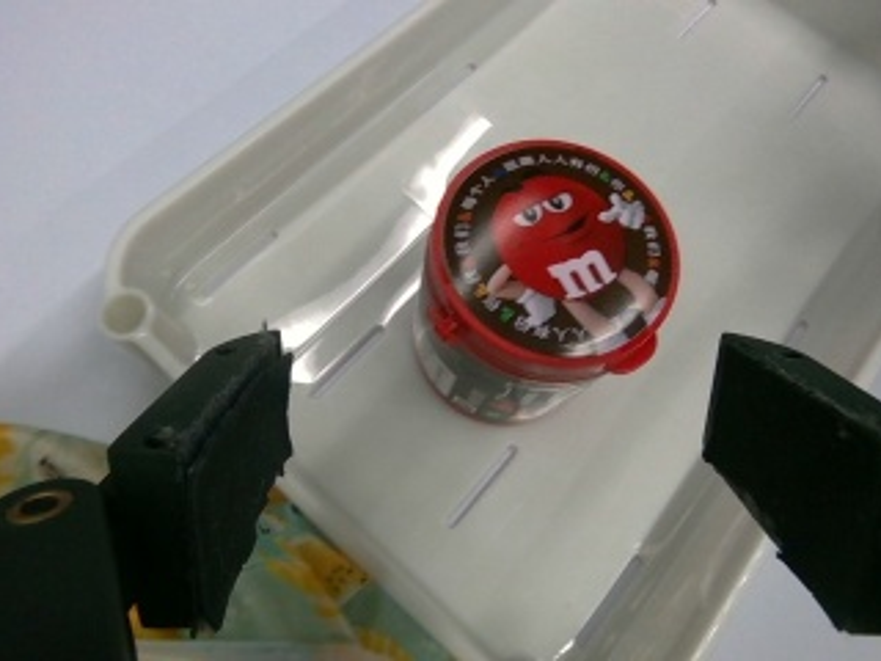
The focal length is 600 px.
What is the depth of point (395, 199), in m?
0.240
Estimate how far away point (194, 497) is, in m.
0.067
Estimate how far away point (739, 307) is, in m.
0.238
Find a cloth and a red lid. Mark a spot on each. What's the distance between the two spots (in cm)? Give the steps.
Cloth: at (309, 612), depth ≈ 12.9 cm
Red lid: at (554, 265), depth ≈ 14.9 cm
Gap in the image plane ≈ 9.6 cm
Depth gap = 14.9 - 12.9 = 2.0 cm
Total distance = √(gap in the image plane² + depth gap²) = √(9.6² + 2.0²) = 9.8 cm
